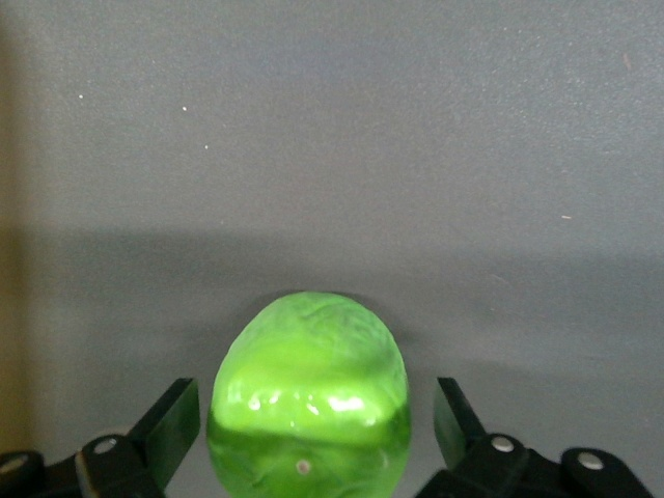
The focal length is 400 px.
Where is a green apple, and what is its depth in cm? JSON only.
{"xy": [309, 417], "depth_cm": 11.7}
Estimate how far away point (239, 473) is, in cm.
12.2
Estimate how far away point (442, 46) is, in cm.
15.8
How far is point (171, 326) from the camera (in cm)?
18.1
